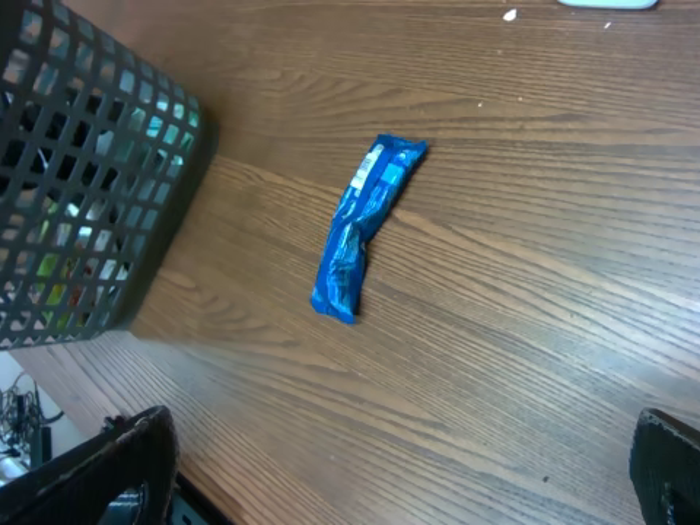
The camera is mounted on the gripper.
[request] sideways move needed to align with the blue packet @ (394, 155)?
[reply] Left by 9 millimeters.
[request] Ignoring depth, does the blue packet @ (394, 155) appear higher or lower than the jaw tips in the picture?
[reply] Higher.
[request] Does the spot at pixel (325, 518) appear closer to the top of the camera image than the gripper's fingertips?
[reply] No.
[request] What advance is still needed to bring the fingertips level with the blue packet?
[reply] 376 millimeters.
